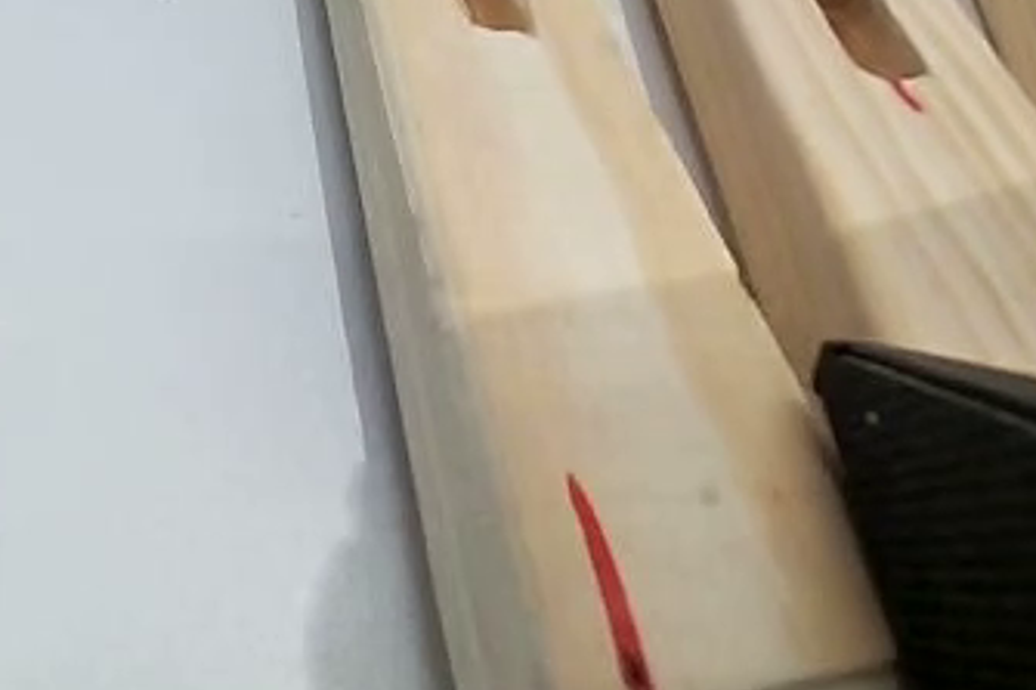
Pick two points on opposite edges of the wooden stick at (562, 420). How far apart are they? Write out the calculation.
Physical size ≈ 3.9 cm
Edges: (417, 479), (767, 339)
Size in pixels = √((767 - 417)² + (479 - 339)²) = 377 px
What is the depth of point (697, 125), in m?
0.147
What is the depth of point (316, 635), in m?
0.099
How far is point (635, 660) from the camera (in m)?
0.071
